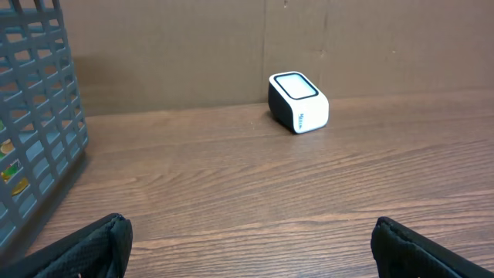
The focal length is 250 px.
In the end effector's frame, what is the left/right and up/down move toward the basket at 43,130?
Go 9.3 in left and 1.8 in down.

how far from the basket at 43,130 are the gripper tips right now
Distance is 12.0 in.

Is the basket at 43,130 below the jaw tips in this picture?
No.

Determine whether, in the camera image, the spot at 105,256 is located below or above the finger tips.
The spot at 105,256 appears below the finger tips in the camera image.

